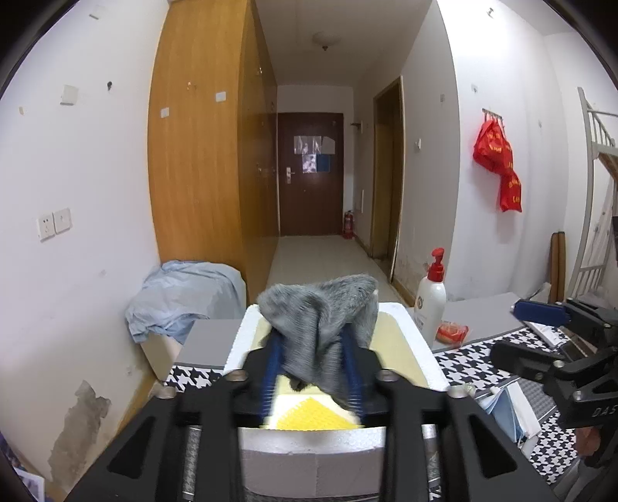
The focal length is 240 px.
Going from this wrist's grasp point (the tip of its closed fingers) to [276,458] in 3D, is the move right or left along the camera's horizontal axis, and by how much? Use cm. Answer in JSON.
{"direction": "left", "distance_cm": 2.1}

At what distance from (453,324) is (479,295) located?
140.7 centimetres

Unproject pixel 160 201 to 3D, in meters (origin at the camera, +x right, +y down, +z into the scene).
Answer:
(-0.913, -0.408, 1.194)

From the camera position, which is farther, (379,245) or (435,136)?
(379,245)

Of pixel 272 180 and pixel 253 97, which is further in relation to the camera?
pixel 272 180

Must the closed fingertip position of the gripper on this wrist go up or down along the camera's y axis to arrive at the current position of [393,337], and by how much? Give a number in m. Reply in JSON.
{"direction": "down", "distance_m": 0.038}

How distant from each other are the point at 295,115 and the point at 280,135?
1.357ft

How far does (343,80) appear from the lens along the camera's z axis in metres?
2.743

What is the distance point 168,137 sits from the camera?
104.7cm

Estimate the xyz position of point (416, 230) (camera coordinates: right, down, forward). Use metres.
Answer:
(0.847, -0.304, 1.757)

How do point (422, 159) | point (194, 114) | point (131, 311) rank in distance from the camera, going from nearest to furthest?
1. point (131, 311)
2. point (194, 114)
3. point (422, 159)

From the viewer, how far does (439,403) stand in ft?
0.209

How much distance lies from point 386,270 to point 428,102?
1794 mm

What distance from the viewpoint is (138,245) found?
1.085m

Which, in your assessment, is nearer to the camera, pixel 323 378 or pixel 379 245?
pixel 323 378

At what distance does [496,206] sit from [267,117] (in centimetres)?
232.6

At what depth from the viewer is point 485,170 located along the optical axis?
1.107 m

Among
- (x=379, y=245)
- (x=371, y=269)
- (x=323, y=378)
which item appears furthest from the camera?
(x=379, y=245)

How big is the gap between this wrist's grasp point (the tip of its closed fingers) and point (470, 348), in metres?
0.434

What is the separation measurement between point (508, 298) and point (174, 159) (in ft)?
5.497

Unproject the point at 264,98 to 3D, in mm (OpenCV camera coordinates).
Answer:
(-458, -1682, 1884)

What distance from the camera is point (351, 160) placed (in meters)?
3.501

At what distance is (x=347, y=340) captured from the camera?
10.6 centimetres

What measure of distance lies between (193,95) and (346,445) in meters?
1.548

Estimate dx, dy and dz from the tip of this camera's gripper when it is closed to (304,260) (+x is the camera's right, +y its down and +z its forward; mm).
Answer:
(-74, -135, 2796)

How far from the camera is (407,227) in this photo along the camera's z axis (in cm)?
191.9

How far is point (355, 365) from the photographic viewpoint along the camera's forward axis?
88 millimetres
